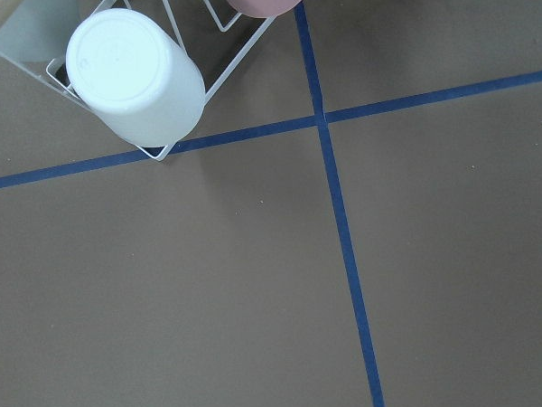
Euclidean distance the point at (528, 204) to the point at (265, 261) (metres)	0.243
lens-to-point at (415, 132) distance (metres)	0.384
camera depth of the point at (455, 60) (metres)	0.386
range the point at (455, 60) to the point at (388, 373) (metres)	0.290
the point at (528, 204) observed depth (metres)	0.381
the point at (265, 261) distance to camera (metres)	0.381
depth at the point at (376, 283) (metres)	0.380
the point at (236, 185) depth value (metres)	0.383
